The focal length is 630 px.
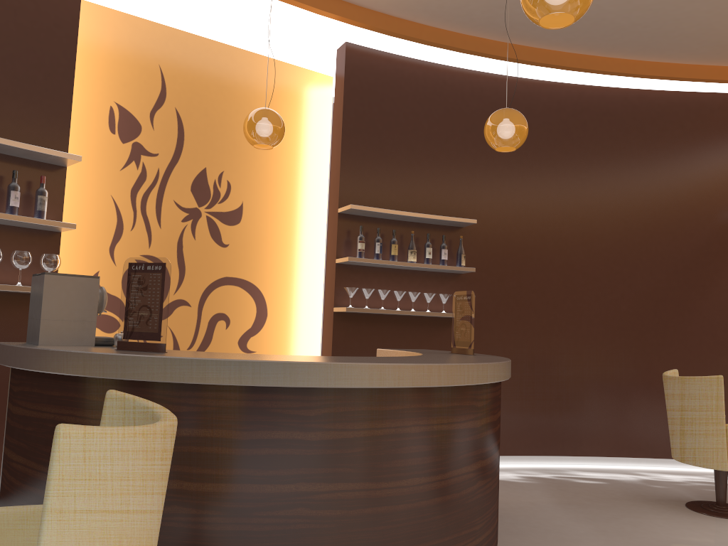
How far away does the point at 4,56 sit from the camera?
13.1 feet

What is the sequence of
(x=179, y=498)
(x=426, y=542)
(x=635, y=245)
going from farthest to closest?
(x=635, y=245) → (x=426, y=542) → (x=179, y=498)

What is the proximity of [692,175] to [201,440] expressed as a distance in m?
5.81

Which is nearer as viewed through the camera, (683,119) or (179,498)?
(179,498)

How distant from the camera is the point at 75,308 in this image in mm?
3007

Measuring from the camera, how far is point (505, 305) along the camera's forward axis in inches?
239

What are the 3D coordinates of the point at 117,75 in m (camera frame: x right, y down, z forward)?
(-2.05, -1.64, 5.24)

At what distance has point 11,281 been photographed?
3991 mm

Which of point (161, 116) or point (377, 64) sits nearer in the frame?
point (161, 116)

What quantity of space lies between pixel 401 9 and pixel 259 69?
4.81 feet

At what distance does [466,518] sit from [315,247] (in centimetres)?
372

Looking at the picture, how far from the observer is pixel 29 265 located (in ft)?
12.9

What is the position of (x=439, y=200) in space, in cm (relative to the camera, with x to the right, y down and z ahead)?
(71, -69, 595)

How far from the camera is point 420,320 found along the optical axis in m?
5.80

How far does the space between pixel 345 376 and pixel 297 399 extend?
8.4 inches

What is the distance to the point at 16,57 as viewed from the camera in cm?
405

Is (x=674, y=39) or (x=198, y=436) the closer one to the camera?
(x=198, y=436)

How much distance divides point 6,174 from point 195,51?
89.5 inches

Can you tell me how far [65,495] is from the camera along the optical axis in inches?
50.9

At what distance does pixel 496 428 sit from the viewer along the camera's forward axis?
10.9 ft

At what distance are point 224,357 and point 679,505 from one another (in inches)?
157

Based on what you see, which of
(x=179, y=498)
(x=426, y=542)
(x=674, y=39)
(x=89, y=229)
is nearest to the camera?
(x=179, y=498)

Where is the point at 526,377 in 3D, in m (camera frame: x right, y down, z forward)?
(1.56, 1.01, 6.05)
